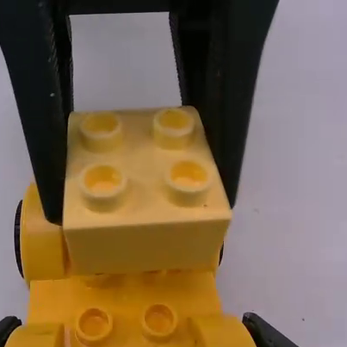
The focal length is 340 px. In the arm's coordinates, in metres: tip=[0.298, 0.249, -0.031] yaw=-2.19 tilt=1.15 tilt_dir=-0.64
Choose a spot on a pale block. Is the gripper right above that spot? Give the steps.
Pale block: at (144, 237)
Spot straight below the gripper: (130, 334)
Gap right in the image ≈ 0.002 m
Gap up in the image ≈ 0.008 m
Image right, in the arm's axes = (cos(yaw), sin(yaw)) = (cos(-2.19), sin(-2.19)) = (-0.580, -0.814)
Image up, in the arm's axes = (-sin(yaw), cos(yaw)) = (0.814, -0.580)
Move = gap right × image right + gap up × image up = 0.002 × (-0.580, -0.814) + 0.008 × (0.814, -0.580) = (0.005, -0.006) m
Target = tip + move = (0.298, 0.249) + (0.005, -0.006) = (0.303, 0.243) m
Distance to move = √(0.005² + (-0.006)²) = 0.008 m
Lined up (within 0.02 m)? 0.008 < 0.02, so yes
